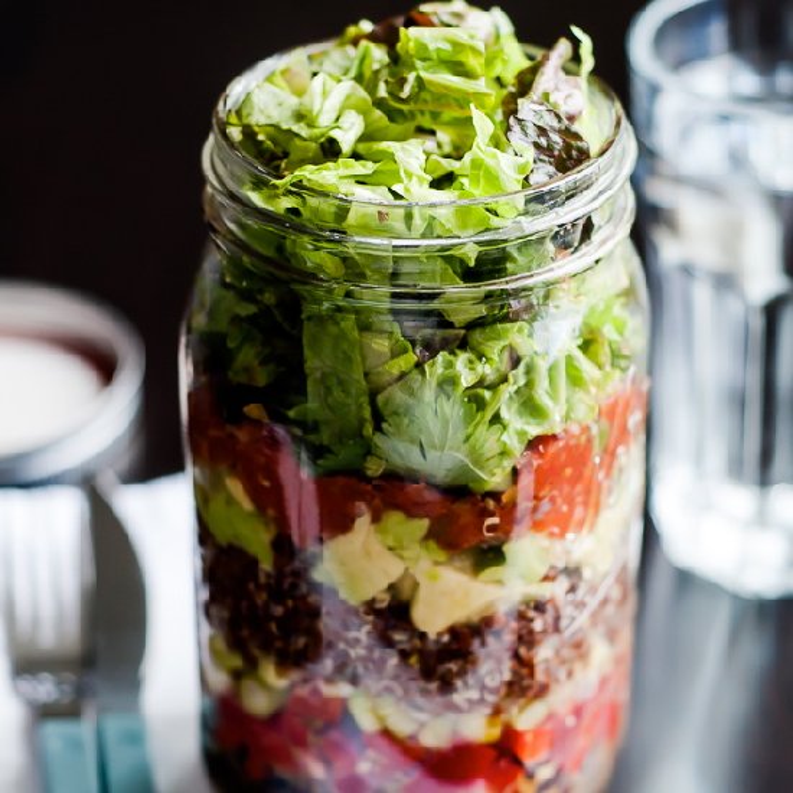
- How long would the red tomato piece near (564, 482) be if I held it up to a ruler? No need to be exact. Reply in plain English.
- In the real world, the longest dimension of the red tomato piece near (564, 482) is about 2 cm.
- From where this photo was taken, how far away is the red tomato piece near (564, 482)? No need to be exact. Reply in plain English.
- Looking through the camera, the red tomato piece near (564, 482) is about 53 cm away.
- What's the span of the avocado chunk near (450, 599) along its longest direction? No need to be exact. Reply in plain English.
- The span of the avocado chunk near (450, 599) along its longest direction is 2 cm.
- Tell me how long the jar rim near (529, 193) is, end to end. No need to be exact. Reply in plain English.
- The estimate for the length of the jar rim near (529, 193) is 9 cm.
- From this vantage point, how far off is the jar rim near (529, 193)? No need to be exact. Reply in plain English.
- Seen from the camera, the jar rim near (529, 193) lies at a depth of 50 cm.
